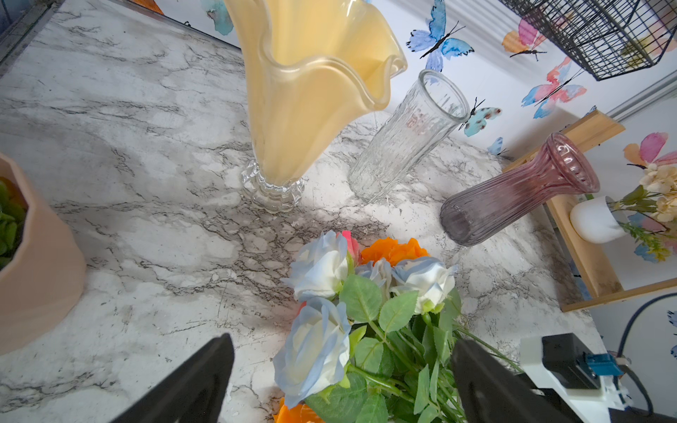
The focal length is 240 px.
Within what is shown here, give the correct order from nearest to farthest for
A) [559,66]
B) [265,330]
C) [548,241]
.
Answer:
[265,330], [559,66], [548,241]

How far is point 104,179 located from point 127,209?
0.139 ft

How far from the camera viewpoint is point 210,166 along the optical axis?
321 mm

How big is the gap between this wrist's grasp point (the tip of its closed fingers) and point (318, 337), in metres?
0.096

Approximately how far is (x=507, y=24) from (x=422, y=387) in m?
0.586

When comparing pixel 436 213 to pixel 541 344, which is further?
pixel 436 213

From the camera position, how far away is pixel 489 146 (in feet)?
2.303

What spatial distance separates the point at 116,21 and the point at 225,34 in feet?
0.503

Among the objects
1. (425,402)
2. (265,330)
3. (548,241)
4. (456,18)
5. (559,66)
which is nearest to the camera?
(425,402)

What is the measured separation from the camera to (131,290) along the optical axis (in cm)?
23.9

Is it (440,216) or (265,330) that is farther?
(440,216)

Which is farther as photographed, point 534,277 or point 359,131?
point 534,277

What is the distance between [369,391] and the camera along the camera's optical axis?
214 mm

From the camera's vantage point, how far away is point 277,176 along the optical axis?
0.926 ft

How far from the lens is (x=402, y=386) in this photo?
0.215m

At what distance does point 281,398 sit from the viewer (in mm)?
255

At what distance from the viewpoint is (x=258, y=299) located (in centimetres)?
28.2

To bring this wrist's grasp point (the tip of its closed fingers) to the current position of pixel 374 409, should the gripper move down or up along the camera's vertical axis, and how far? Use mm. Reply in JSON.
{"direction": "down", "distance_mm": 110}

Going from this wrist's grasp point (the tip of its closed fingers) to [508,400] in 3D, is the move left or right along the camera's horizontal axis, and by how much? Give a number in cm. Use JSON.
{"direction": "right", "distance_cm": 4.4}

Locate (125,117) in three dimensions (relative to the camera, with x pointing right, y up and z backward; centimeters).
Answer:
(-27.6, 11.7, -30.2)

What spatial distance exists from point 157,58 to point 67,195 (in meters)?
0.229

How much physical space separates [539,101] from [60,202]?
34.92 inches

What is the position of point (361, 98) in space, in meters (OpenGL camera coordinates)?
(0.014, 0.078, -0.168)

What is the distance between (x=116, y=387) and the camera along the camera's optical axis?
0.211m

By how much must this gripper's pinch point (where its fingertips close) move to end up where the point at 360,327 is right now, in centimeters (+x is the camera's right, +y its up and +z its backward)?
(1.7, -4.6, -12.4)

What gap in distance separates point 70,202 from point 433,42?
0.595m

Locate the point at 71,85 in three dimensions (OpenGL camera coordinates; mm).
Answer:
(-332, 150, -291)
